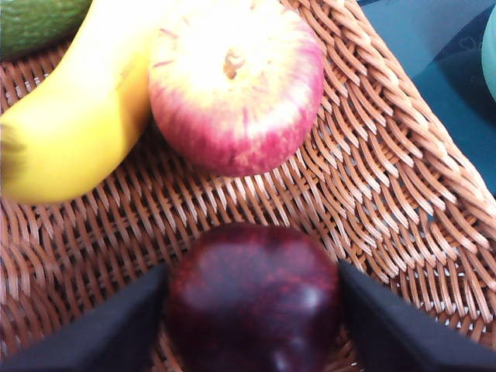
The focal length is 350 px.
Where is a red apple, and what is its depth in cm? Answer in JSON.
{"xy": [236, 86], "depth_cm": 12.1}
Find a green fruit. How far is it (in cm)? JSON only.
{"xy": [39, 18], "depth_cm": 15.8}
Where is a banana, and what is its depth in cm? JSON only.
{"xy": [78, 125], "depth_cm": 11.9}
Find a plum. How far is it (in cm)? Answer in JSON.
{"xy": [252, 297], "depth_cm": 9.9}
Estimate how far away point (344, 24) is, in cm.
15.0
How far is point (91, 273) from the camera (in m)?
0.162
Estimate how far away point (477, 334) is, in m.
0.128
